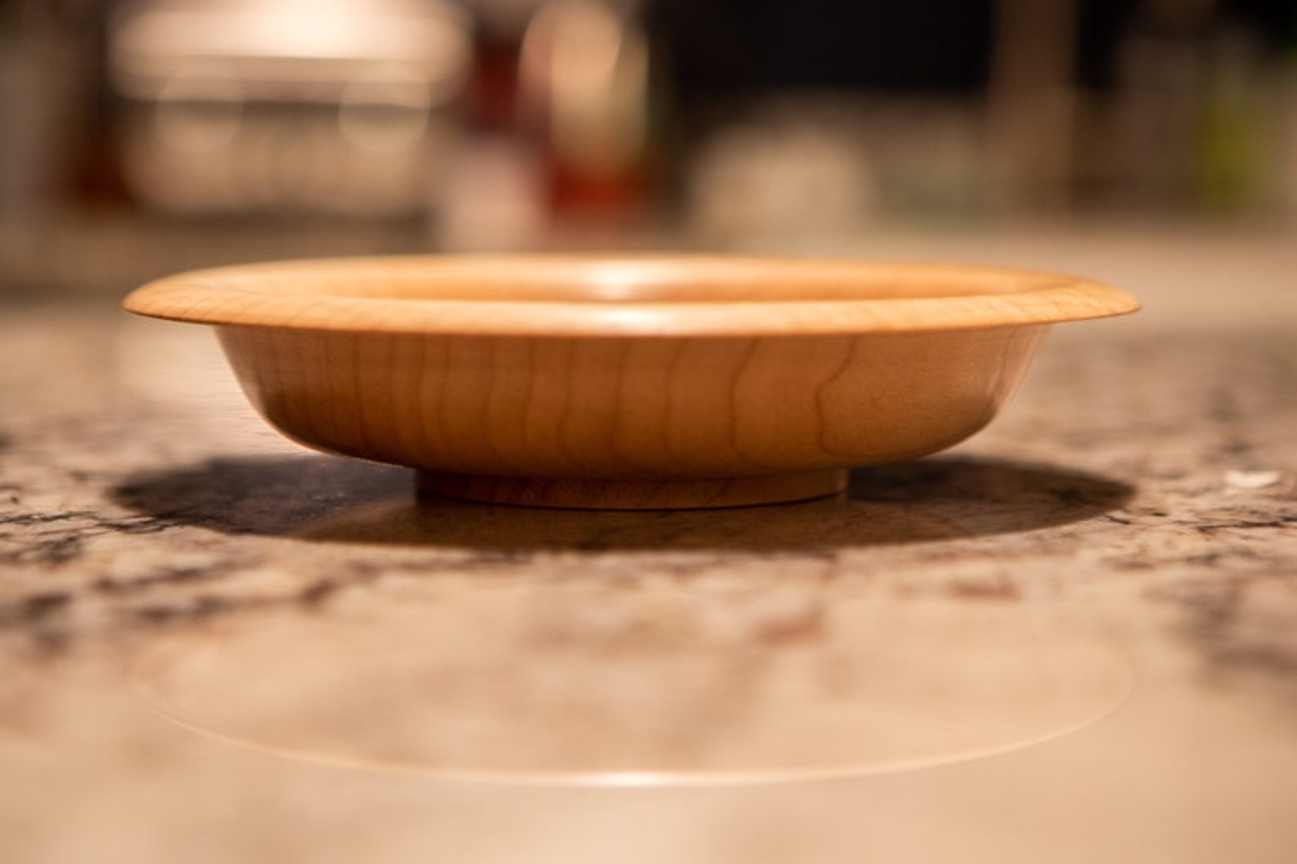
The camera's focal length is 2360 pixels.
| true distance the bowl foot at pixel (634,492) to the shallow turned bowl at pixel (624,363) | 5 centimetres |
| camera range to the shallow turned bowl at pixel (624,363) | 35 centimetres |
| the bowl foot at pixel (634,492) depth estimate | 39 centimetres |
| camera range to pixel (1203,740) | 29 centimetres |
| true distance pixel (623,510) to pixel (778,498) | 3 centimetres |
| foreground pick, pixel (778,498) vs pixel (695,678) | pixel (695,678) |
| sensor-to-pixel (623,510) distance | 39 centimetres |
